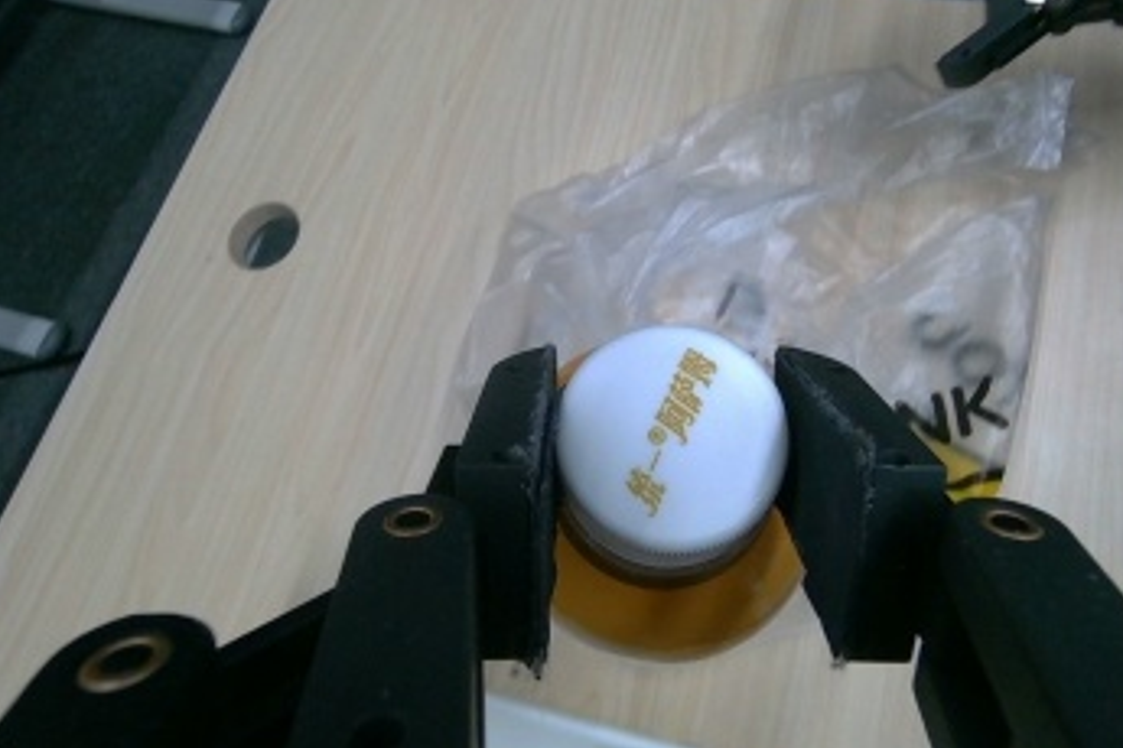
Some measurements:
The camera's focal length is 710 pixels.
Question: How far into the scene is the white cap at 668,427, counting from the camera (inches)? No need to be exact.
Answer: 3 in.

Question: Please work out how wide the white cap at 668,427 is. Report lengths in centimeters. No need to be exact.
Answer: 3 cm.

